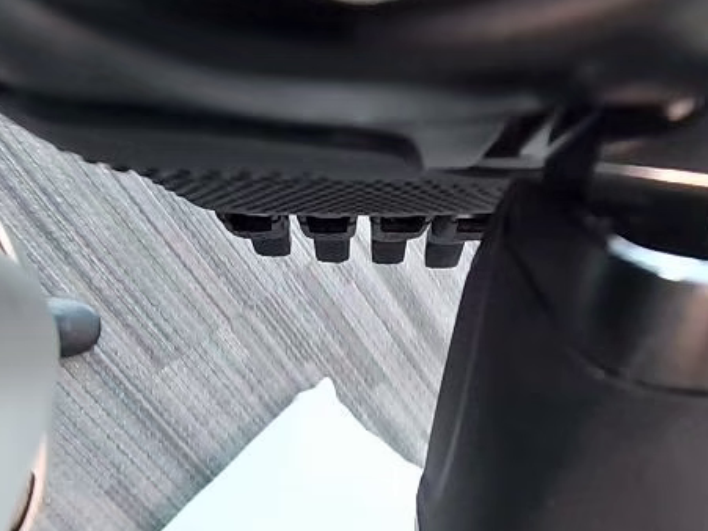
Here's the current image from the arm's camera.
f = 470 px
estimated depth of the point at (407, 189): 7.6cm
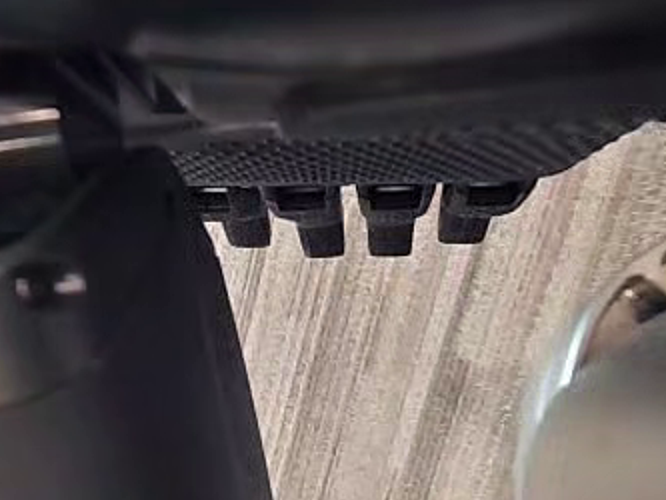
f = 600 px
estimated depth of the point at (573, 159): 8.6cm
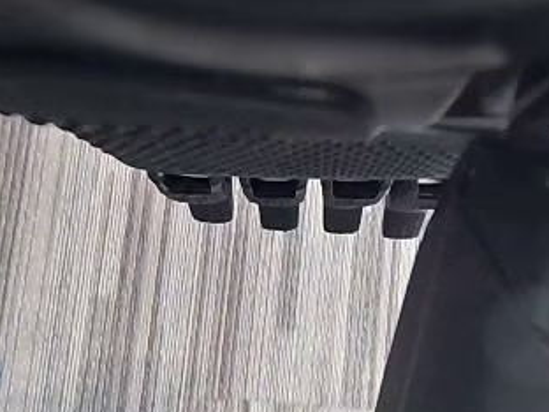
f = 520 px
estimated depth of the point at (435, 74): 5.0cm
